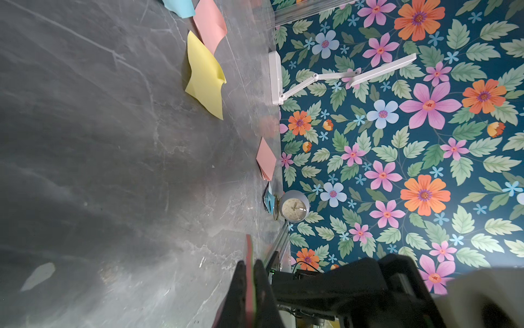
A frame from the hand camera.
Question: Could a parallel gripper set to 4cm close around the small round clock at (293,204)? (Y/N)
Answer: N

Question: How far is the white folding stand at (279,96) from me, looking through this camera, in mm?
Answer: ~566mm

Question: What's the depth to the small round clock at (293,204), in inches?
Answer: ~20.9in

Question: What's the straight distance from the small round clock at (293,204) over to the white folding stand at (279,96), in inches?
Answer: ~12.2in

